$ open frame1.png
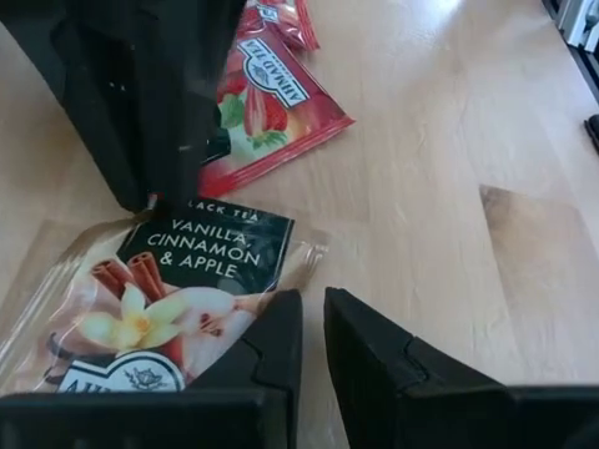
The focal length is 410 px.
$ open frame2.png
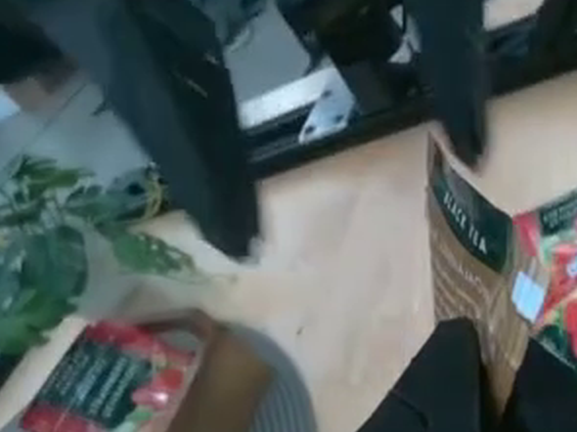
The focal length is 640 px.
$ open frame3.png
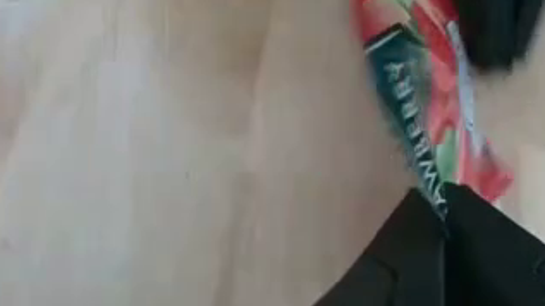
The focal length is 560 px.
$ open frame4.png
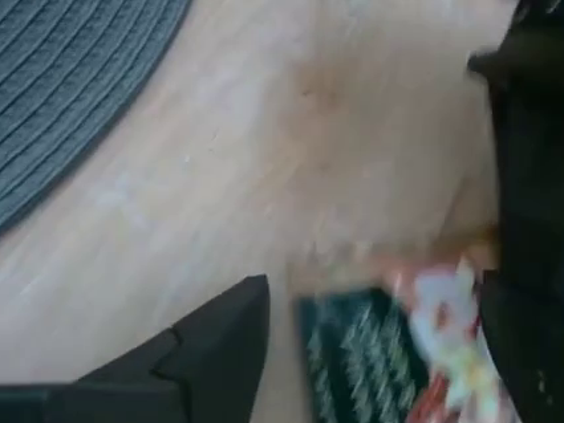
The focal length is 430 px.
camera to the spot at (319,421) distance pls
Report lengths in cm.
around 10.0 cm
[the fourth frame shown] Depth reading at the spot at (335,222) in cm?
around 11.1 cm
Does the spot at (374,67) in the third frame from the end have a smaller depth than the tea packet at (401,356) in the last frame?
no
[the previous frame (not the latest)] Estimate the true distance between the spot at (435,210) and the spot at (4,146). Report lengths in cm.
around 8.9 cm
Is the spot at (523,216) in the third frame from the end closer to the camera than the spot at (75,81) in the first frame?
no
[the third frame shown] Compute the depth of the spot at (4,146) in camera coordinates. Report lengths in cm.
around 12.6 cm
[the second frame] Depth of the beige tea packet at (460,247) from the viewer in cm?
around 10.2 cm
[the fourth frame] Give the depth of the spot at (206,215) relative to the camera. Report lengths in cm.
around 10.6 cm
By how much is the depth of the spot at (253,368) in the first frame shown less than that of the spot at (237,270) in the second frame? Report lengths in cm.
45.2 cm
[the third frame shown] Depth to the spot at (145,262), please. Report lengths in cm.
around 12.1 cm
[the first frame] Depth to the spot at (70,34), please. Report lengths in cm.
around 10.0 cm
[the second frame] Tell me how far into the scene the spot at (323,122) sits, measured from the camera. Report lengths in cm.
around 56.6 cm
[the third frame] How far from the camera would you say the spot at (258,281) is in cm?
around 12.3 cm
